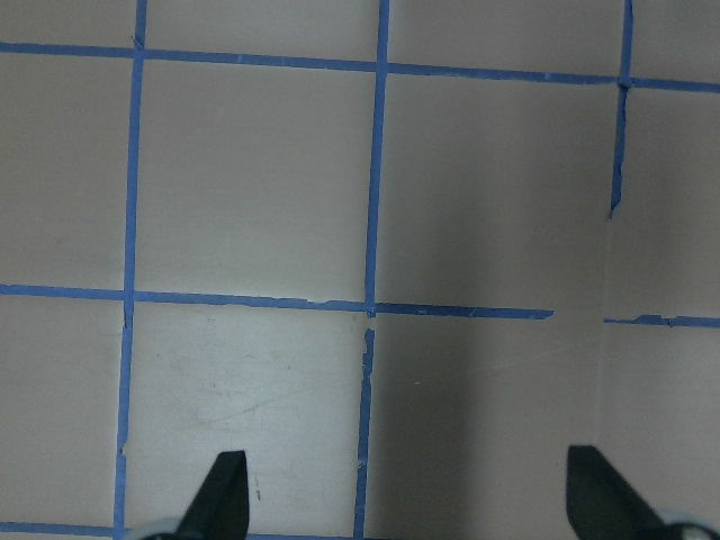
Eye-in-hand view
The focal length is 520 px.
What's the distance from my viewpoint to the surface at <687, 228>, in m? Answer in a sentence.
Measured from the camera, the surface at <687, 228> is 0.530 metres away.
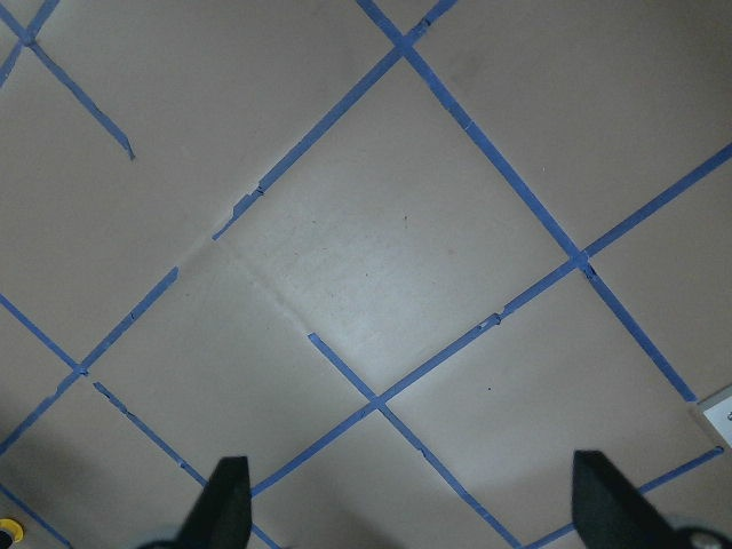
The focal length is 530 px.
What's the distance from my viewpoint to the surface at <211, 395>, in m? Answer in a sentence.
Measured from the camera, the surface at <211, 395> is 0.586 metres away.
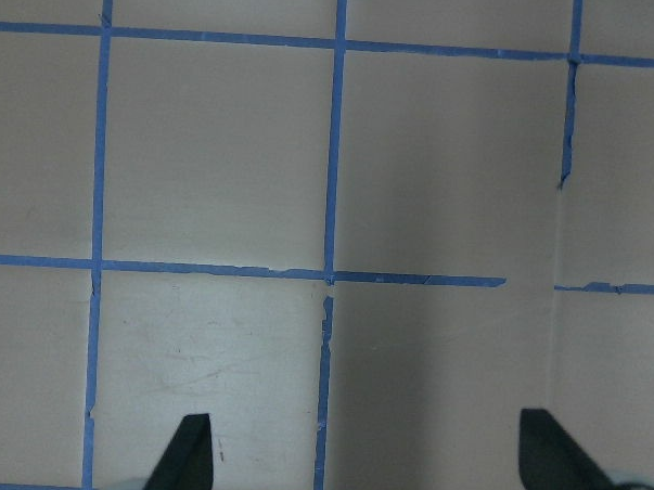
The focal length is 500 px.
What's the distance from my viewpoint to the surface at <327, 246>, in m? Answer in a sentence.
Measured from the camera, the surface at <327, 246> is 0.523 metres away.
